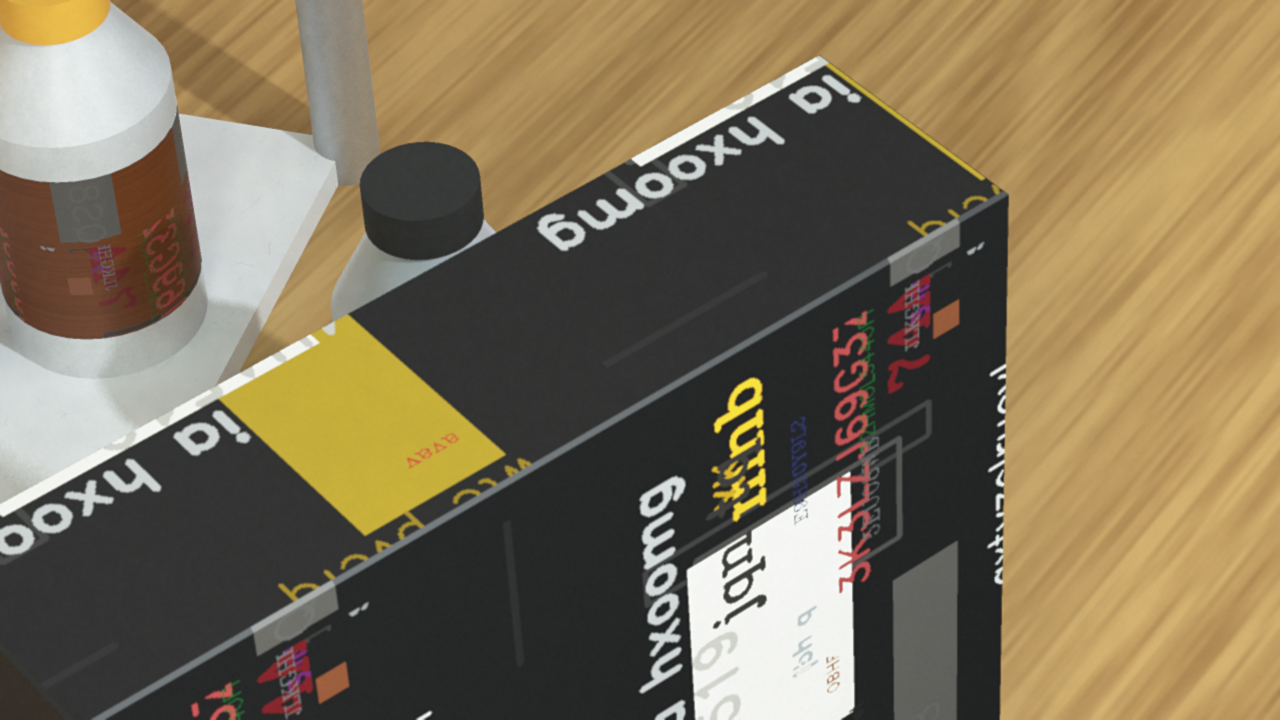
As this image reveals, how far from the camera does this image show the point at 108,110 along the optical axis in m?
1.12

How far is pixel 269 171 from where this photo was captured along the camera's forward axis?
1.24 m

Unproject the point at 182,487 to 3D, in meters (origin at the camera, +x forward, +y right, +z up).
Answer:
(0.752, -0.082, -0.023)

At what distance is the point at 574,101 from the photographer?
4.153 ft

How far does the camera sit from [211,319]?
118.9 cm

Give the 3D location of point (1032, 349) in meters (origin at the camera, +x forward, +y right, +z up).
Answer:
(1.177, 0.110, 0.003)

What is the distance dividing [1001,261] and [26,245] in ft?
1.34

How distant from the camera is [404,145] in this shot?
105.4 cm

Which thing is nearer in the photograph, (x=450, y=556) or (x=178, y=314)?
(x=450, y=556)

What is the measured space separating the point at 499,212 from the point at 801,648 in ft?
1.35

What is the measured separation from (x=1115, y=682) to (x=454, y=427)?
1.204ft

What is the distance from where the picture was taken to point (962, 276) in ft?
2.64

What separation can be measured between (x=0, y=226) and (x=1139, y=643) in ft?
1.07

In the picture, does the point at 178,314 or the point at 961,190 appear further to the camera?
the point at 178,314

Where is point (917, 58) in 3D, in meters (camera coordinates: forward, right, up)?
(1.273, 0.084, 0.091)

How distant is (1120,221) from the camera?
1.22 m

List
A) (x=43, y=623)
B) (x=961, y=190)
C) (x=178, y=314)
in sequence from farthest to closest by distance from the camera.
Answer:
(x=178, y=314) → (x=961, y=190) → (x=43, y=623)

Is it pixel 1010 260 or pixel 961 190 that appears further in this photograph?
pixel 1010 260

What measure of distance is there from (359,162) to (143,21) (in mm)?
108

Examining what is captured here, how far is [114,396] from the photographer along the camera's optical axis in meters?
1.17

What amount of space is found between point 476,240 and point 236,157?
207 mm

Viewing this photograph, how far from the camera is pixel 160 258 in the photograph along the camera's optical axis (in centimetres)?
115.5

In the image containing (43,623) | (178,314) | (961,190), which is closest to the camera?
(43,623)
